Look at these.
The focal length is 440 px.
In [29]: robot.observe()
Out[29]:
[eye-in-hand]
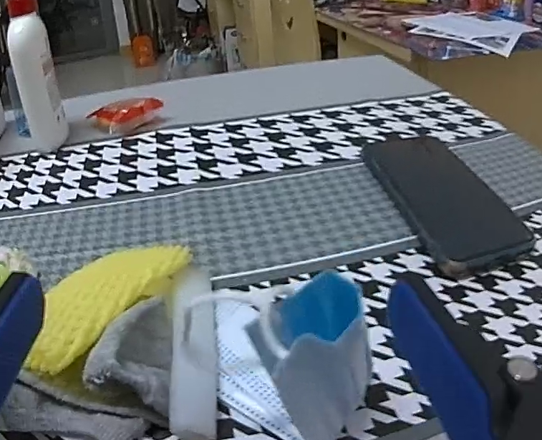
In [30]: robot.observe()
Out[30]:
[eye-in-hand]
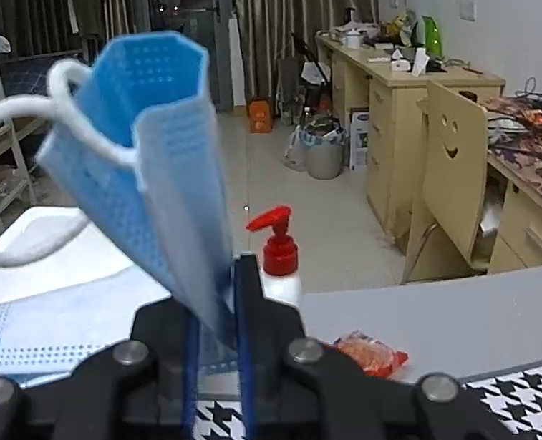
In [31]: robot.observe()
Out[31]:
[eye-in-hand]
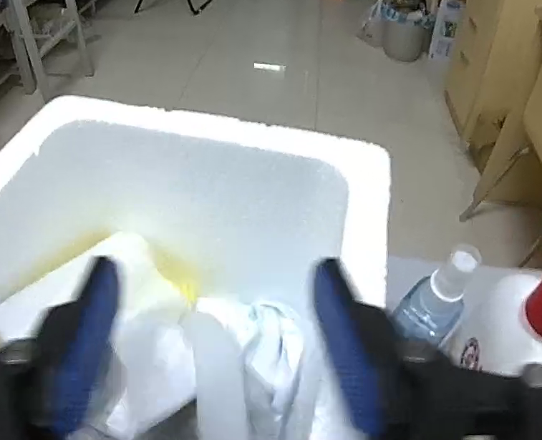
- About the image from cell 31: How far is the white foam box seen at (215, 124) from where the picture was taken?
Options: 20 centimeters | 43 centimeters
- 20 centimeters
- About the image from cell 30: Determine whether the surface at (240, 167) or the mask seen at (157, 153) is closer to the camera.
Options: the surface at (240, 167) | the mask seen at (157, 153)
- the mask seen at (157, 153)
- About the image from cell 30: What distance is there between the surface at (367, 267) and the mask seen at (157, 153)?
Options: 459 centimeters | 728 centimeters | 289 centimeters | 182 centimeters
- 182 centimeters
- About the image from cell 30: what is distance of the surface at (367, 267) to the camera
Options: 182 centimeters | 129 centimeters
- 182 centimeters
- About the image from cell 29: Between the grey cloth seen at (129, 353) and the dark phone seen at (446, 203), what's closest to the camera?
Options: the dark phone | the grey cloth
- the grey cloth
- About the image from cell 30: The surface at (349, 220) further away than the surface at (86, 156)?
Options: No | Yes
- Yes
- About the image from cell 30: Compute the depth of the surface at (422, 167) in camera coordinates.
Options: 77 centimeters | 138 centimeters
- 138 centimeters
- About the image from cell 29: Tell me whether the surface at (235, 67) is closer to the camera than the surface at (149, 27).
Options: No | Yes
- Yes
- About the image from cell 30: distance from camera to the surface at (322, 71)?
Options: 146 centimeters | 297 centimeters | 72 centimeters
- 297 centimeters
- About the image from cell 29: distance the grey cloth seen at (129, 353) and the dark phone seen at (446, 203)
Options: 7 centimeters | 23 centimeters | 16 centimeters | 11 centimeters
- 23 centimeters
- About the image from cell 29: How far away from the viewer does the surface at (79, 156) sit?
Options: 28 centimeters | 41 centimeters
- 41 centimeters
